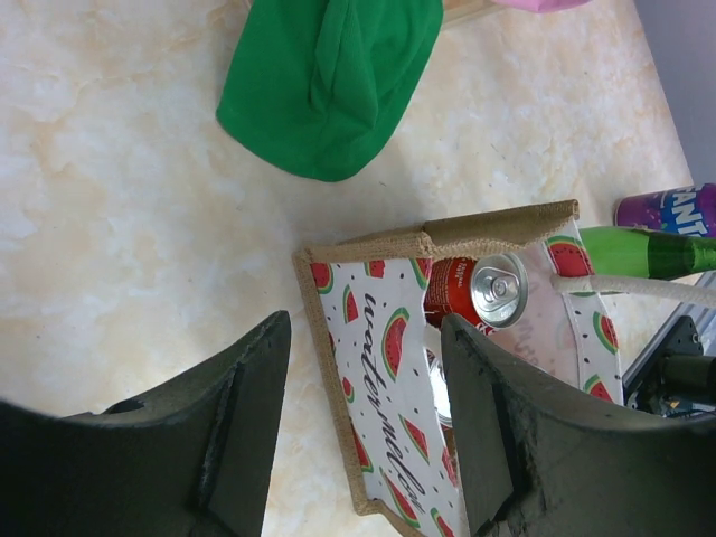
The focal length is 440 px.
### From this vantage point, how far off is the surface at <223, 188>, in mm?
About 317 millimetres from the camera.

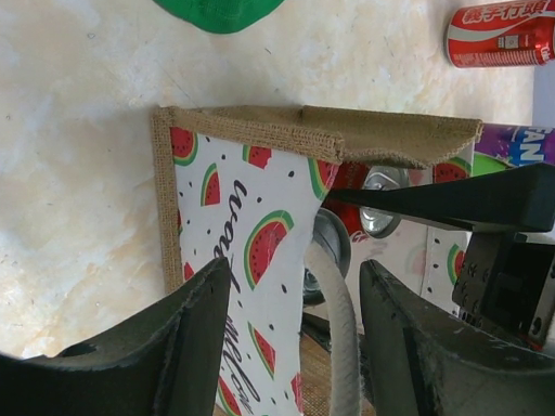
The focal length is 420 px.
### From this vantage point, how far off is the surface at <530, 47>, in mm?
About 408 millimetres from the camera.

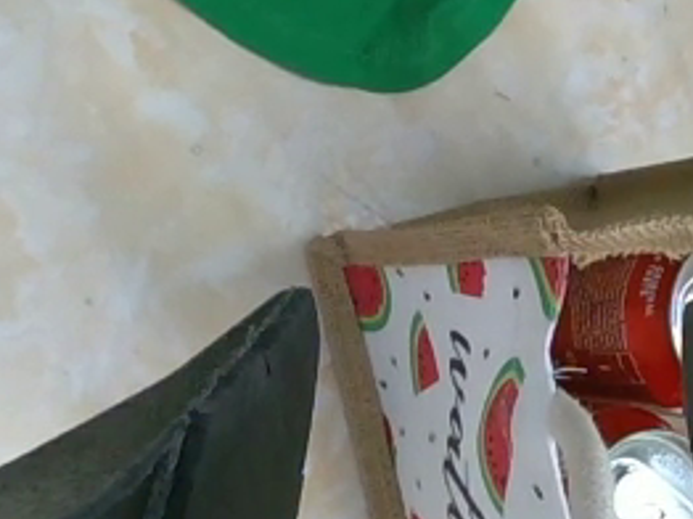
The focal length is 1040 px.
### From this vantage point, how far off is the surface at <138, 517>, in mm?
About 83 millimetres from the camera.

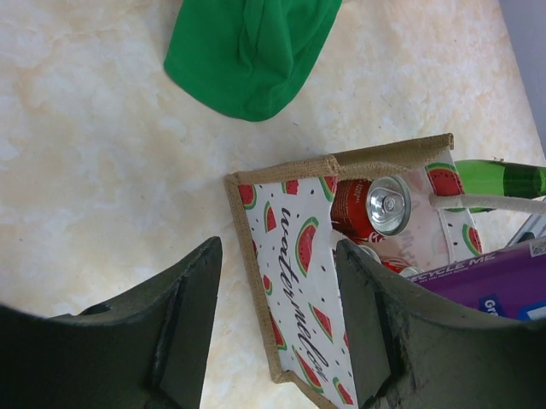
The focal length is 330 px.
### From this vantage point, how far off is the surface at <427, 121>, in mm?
About 487 millimetres from the camera.

